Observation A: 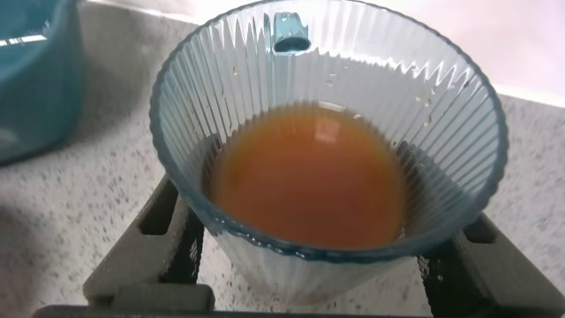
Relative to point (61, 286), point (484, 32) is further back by 6.4 cm.
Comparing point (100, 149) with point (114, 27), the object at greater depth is point (114, 27).
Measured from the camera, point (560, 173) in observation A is 21.7 cm away.
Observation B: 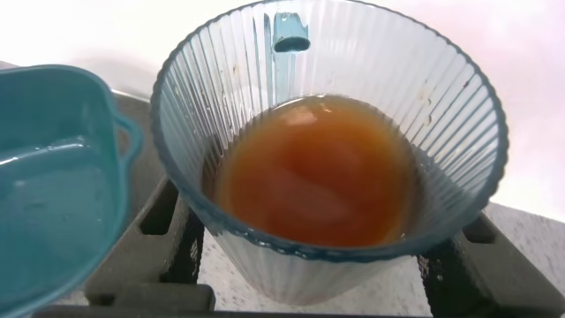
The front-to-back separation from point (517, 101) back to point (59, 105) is 4.3 cm.
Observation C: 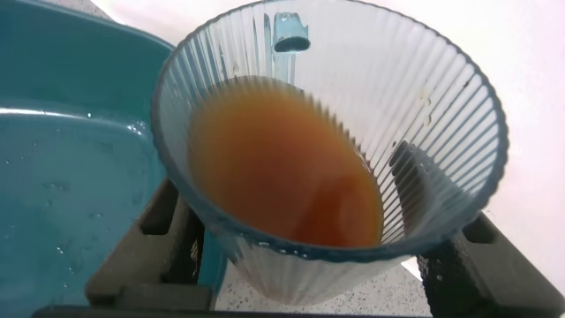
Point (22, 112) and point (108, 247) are 12.1 cm apart.
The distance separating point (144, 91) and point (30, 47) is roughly 7.1 cm.
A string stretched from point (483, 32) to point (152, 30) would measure 30.2 cm.
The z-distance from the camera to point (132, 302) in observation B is 6.0 cm.
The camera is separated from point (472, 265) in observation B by 7.2 cm.
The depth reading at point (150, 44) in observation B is 28.2 cm.
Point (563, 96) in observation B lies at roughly 21.3 cm from the camera.
